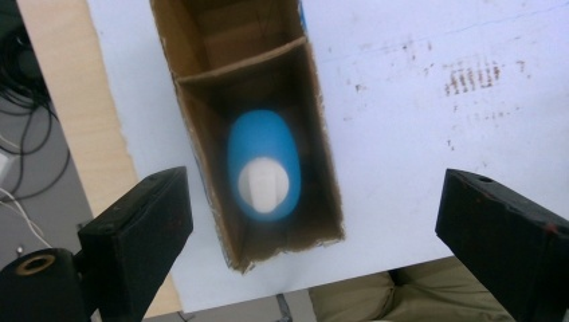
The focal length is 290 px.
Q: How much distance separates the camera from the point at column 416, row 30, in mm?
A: ~369 millimetres
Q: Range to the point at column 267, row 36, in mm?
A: ~363 millimetres
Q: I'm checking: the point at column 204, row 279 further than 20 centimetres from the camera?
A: yes
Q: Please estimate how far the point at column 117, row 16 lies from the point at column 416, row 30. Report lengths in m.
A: ~0.383 metres
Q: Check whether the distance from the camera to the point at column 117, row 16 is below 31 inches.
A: yes
